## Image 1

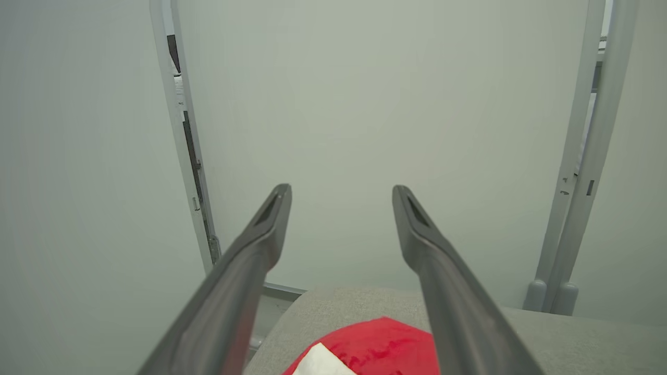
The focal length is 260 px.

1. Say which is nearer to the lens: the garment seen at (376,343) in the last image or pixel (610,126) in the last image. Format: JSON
{"value": "garment seen at (376,343) in the last image"}
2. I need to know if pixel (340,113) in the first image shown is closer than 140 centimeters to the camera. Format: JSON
{"value": true}
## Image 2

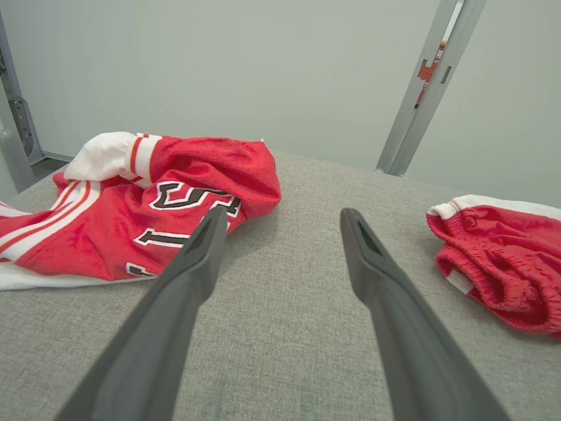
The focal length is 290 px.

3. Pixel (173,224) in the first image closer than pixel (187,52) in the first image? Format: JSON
{"value": true}
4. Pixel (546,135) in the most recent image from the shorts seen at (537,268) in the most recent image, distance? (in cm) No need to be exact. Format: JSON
{"value_cm": 62}
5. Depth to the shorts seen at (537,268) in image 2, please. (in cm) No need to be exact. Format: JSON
{"value_cm": 21}
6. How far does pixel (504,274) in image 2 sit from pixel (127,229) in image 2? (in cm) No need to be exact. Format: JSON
{"value_cm": 27}
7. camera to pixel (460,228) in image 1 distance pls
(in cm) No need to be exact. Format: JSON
{"value_cm": 63}
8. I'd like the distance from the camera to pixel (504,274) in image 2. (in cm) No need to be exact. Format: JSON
{"value_cm": 21}
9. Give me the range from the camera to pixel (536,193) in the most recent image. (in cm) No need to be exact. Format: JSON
{"value_cm": 71}
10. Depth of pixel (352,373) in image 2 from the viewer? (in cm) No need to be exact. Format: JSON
{"value_cm": 17}
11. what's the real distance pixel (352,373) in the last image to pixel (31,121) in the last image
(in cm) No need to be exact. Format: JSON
{"value_cm": 102}
